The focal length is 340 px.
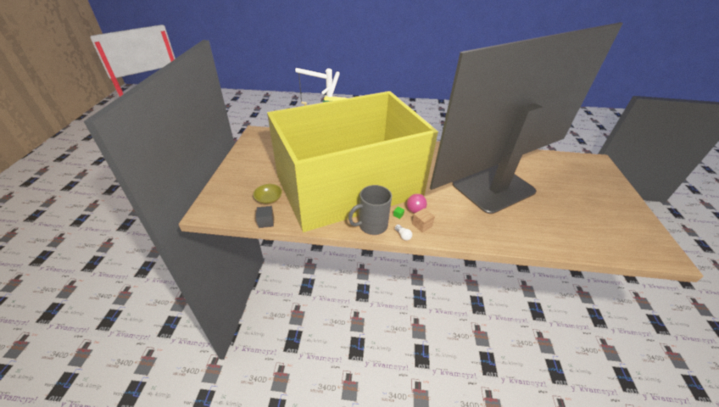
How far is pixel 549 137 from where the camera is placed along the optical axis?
1029 mm

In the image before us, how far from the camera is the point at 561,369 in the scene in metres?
1.478

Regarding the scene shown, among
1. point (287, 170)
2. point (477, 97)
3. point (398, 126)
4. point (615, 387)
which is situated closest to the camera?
point (477, 97)

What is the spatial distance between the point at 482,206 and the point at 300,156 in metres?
0.561

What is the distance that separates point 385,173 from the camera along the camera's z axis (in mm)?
877

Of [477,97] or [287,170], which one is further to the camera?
[287,170]

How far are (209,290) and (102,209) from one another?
1.383 meters

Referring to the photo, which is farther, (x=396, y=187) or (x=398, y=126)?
(x=398, y=126)

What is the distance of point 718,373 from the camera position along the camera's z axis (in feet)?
4.879

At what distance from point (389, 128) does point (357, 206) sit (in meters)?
0.364

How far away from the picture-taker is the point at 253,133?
1.244 metres

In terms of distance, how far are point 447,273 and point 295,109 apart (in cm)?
129.4

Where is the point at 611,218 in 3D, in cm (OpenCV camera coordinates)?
(72.6, 4.3, 96.6)

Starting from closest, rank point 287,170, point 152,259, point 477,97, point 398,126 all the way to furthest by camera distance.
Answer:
point 477,97 → point 287,170 → point 398,126 → point 152,259

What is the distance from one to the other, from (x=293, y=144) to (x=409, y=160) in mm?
352

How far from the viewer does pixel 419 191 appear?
985 millimetres

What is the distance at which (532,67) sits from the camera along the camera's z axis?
77.7 centimetres

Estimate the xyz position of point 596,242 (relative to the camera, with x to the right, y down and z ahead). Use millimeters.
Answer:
(632, 103, 895)

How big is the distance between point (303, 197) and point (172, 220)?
462mm

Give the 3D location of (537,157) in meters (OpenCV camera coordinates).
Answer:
(0.629, -0.164, 1.189)

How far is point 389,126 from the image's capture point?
1076mm

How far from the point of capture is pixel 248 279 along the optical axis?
165.2 cm
